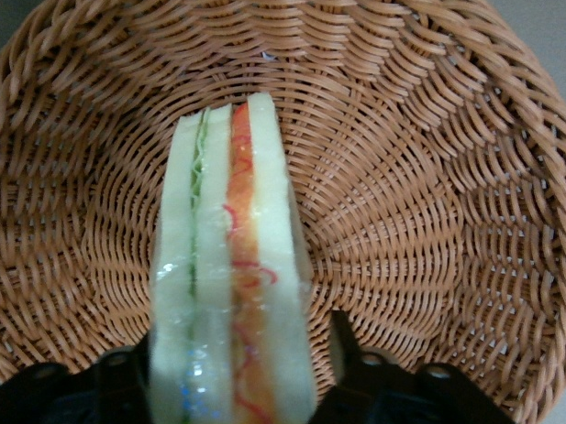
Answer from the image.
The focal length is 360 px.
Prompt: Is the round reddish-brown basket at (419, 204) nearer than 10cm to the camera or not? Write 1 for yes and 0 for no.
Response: 0

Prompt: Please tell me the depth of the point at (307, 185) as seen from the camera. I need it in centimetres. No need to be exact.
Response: Around 19cm.

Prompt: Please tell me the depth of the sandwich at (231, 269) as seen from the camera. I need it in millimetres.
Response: Around 119mm.

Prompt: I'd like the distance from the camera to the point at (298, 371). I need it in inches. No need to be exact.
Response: Around 5in.

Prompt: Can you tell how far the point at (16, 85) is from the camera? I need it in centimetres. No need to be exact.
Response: Around 15cm.

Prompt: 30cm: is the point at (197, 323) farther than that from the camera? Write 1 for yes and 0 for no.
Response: 0

